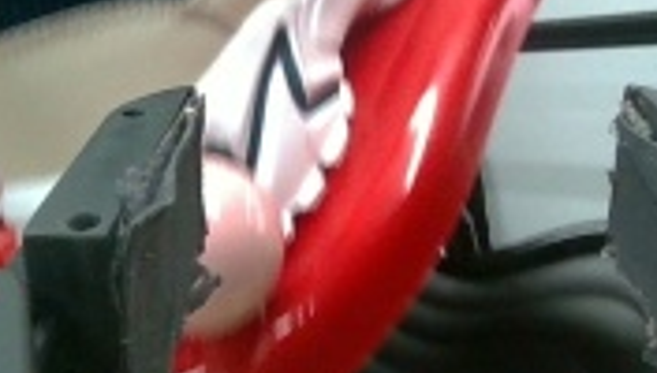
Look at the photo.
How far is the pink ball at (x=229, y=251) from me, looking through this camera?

The camera's distance to the pink ball at (x=229, y=251) comes out to 14.7 cm.

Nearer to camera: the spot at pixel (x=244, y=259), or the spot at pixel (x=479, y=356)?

Depth-wise, of the spot at pixel (x=244, y=259) and the spot at pixel (x=479, y=356), the nearer is the spot at pixel (x=244, y=259).

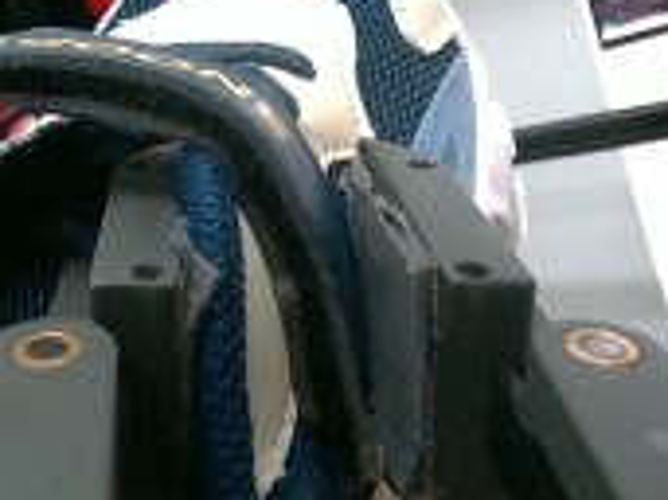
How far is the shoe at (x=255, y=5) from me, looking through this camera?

The camera's distance to the shoe at (x=255, y=5) comes out to 16.5 cm.

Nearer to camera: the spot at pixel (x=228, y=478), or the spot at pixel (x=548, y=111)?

Depth-wise, of the spot at pixel (x=228, y=478) and the spot at pixel (x=548, y=111), the nearer is the spot at pixel (x=228, y=478).

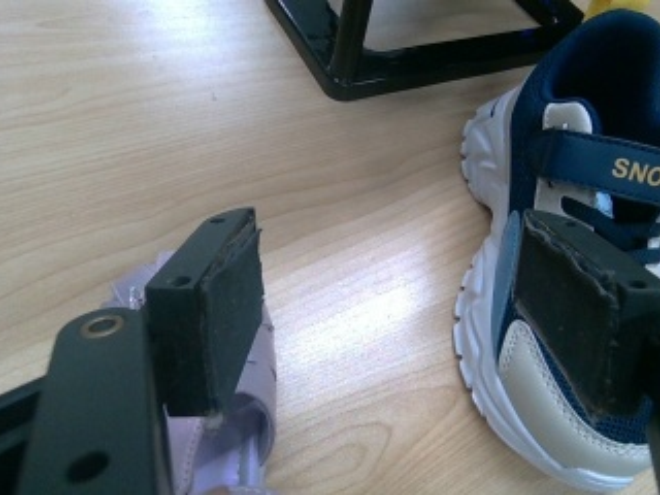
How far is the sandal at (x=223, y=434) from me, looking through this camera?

The camera's distance to the sandal at (x=223, y=434) comes out to 16.2 cm.

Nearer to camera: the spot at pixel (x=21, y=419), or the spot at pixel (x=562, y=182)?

Depth-wise, of the spot at pixel (x=21, y=419) and the spot at pixel (x=562, y=182), the nearer is the spot at pixel (x=21, y=419).

